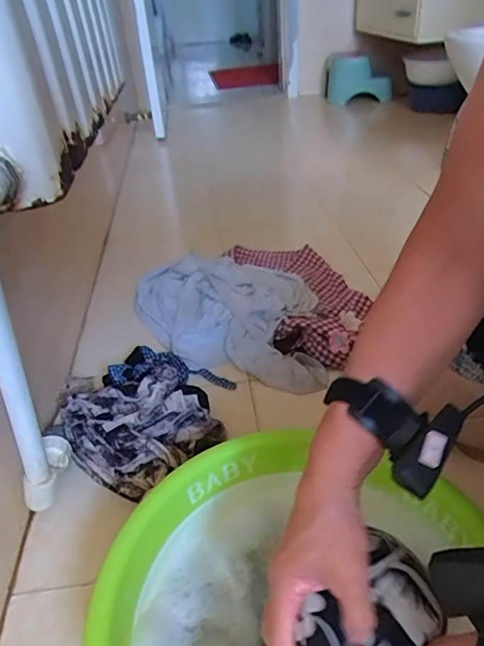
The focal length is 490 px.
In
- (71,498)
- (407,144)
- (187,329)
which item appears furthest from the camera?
(407,144)

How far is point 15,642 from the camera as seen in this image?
49.5cm

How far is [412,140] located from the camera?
80.34 inches

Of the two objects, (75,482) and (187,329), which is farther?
(187,329)

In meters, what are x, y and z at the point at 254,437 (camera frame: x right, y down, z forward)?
(0.013, 0.123, 0.533)

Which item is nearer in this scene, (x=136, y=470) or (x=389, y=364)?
(x=389, y=364)

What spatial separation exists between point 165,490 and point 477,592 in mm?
290

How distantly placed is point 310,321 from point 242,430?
20.4cm

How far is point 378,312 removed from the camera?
0.38 metres

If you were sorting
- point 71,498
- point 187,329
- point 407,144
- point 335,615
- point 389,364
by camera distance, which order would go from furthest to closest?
point 407,144
point 187,329
point 71,498
point 389,364
point 335,615

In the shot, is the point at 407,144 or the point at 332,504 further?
the point at 407,144

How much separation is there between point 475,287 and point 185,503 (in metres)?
0.34

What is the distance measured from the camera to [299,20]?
2.42 m

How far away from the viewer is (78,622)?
508 millimetres

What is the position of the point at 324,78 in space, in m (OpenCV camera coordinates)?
(0.425, -1.261, 2.542)

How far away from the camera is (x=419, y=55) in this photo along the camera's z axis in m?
2.03

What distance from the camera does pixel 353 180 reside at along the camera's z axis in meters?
2.07

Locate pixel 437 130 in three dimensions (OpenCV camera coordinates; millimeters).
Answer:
(807, -792, 2033)

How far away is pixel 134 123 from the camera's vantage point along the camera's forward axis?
2129 mm

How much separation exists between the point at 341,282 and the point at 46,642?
0.76m

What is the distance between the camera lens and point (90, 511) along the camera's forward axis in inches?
24.23

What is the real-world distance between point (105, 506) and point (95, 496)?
18 millimetres

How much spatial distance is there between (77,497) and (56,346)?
0.35m
